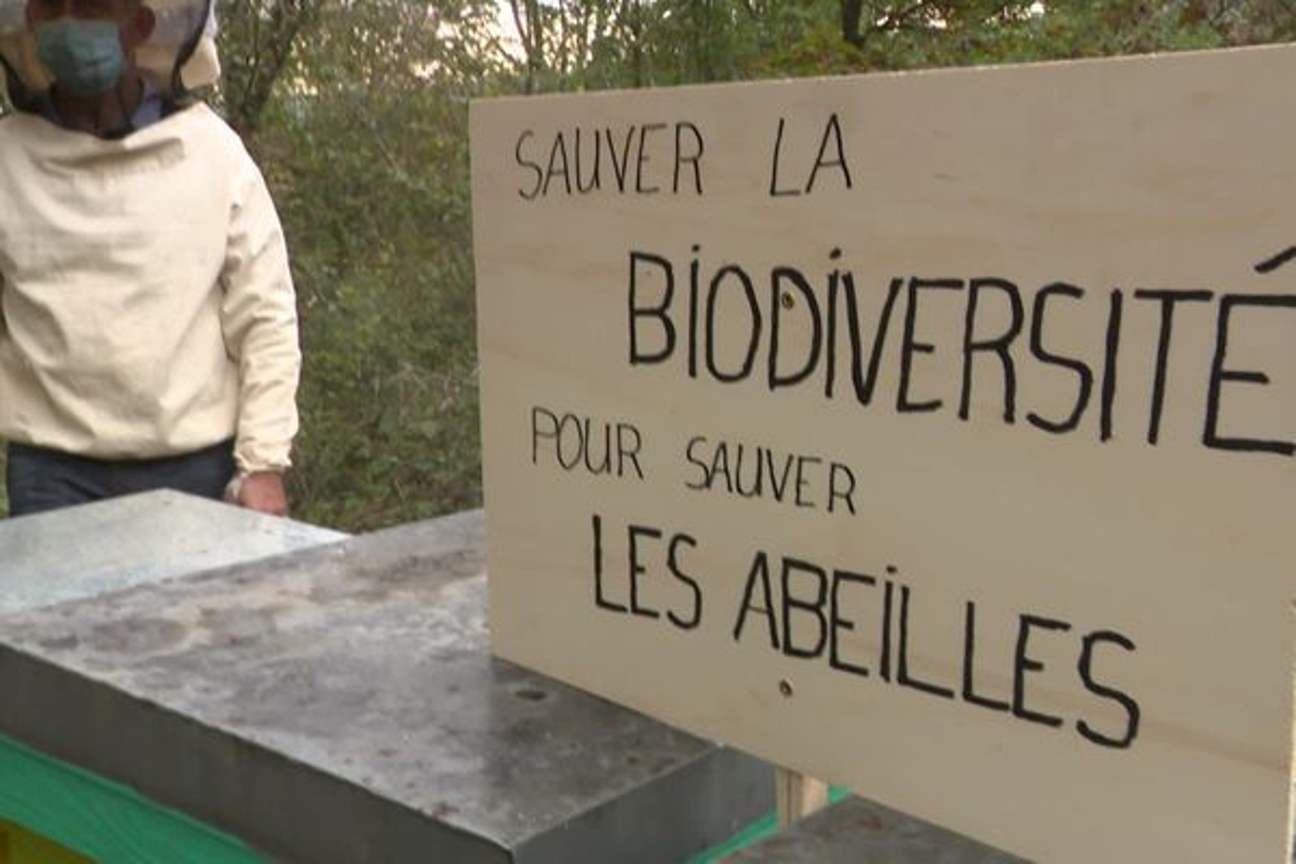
Q1. Work out how far the blue face mask at [81, 55] is from the camera's viewpoint. No need to be exact.
A1. Approximately 3.6 m.

Q2. Tell me if point [908, 709] is farther away than point [212, 288].
A2. No.

Q3. So how far away from us is point [521, 193] in this picture? No need to be exact.
A3. Close to 2.3 m.

Q4. What distance is point [668, 441] from the camera at? No need to be exact.
A4. The depth is 2.3 m.

